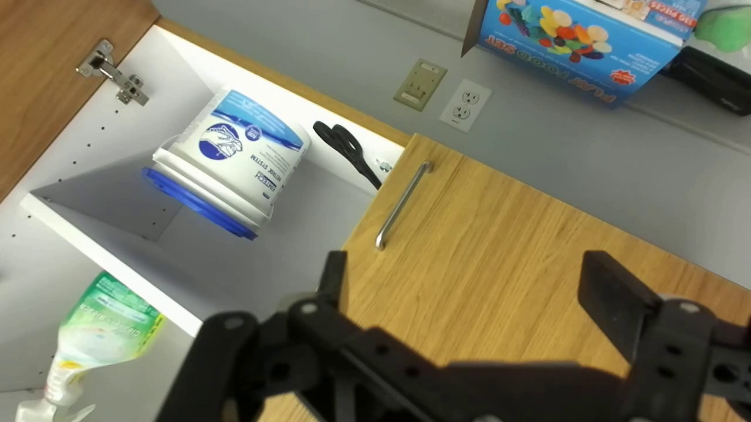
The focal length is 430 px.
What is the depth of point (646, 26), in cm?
60.3
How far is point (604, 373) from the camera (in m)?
0.094
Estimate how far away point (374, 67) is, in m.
0.961
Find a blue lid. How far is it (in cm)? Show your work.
Pixel: (155, 177)
Endpoints: (142, 170), (254, 238)
Apparent size = √((254 − 142)² + (238 − 170)²) = 131 px
True size ≈ 18.2 cm
Distance from the camera = focal length × true size ÷ apparent size = 430 × 18.2 ÷ 131 = 59.7 cm
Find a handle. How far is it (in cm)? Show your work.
Pixel: (426, 167)
Endpoints: (376, 248), (429, 161)
Apparent size = √((429 − 376)² + (248 − 161)²) = 102 px
True size ≈ 10.5 cm
Distance from the camera = focal length × true size ÷ apparent size = 430 × 10.5 ÷ 102 = 44.3 cm
